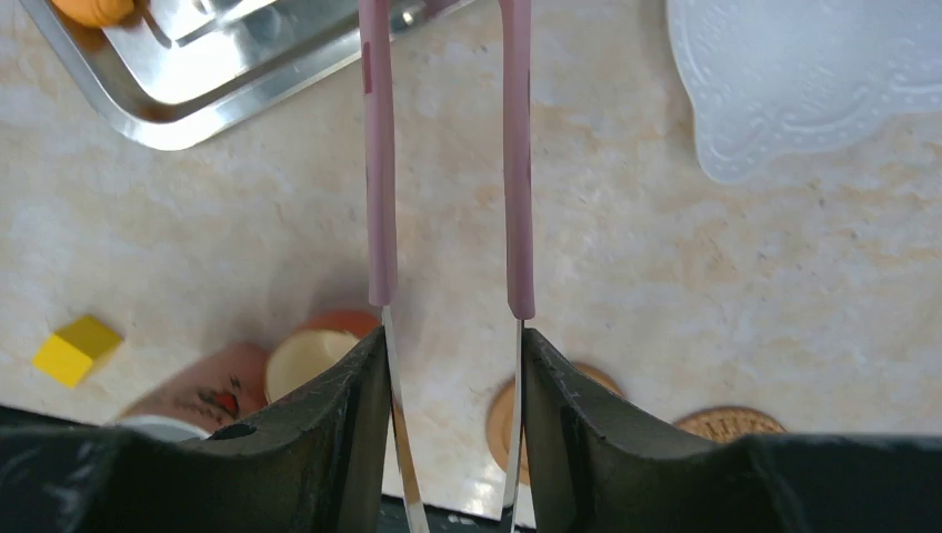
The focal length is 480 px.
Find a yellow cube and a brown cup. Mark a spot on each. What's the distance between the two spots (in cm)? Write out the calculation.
Yellow cube: pixel (80, 344), depth ≈ 25.8 cm
Brown cup: pixel (213, 393), depth ≈ 21.9 cm
Offset across the image ≈ 9.5 cm
Depth offset = 25.8 - 21.9 = 3.9 cm
Distance = √(offset across the image² + depth offset²) = √(9.5² + 3.9²) = 10.3 cm
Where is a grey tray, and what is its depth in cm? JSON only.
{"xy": [181, 71], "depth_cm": 23.4}
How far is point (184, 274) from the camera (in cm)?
26.8
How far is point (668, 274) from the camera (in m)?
0.27
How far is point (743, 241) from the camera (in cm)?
26.6
